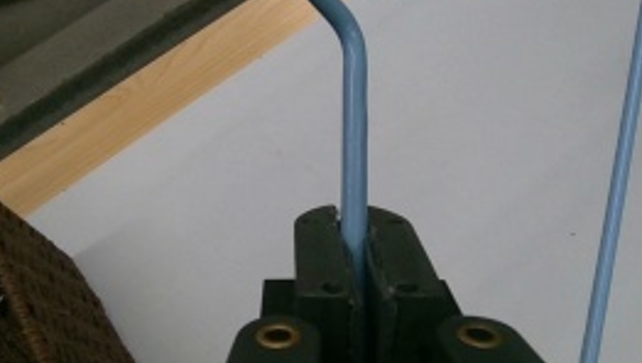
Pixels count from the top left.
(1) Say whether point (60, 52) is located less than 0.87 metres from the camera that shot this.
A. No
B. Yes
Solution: A
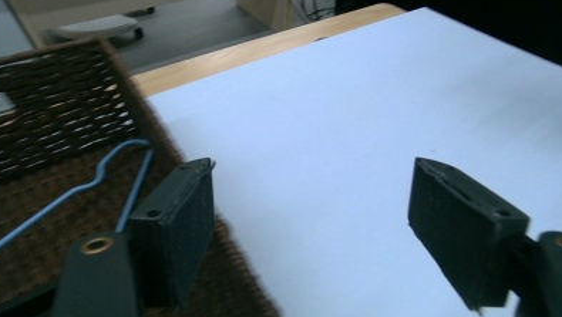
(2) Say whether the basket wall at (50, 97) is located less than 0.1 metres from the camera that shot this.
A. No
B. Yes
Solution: A
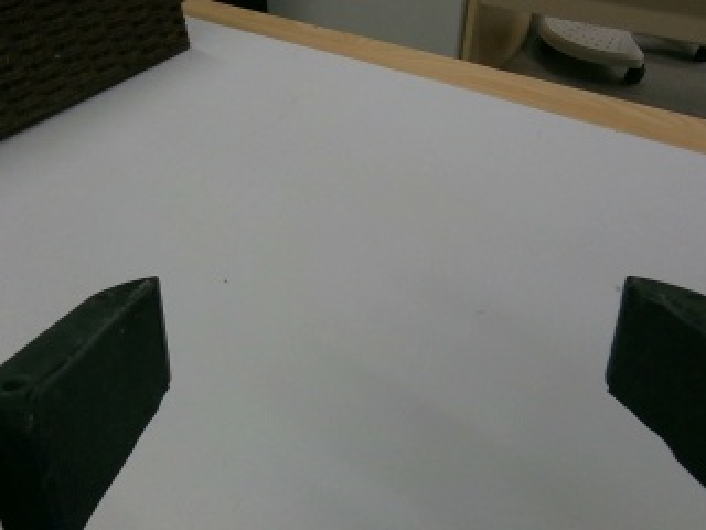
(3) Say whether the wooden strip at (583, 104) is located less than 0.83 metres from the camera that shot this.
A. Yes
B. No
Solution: A
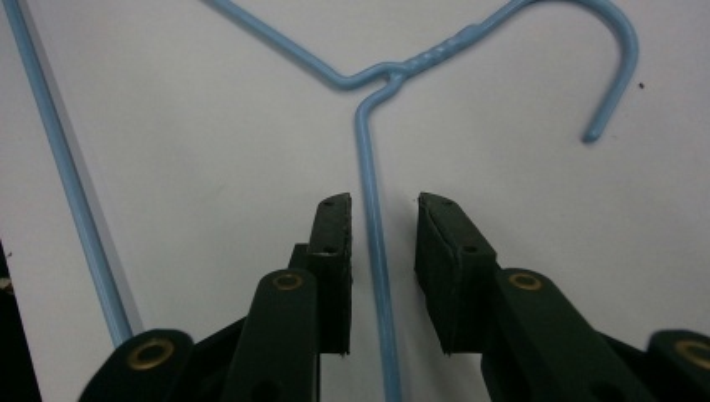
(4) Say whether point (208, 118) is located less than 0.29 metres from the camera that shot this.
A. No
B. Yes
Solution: B
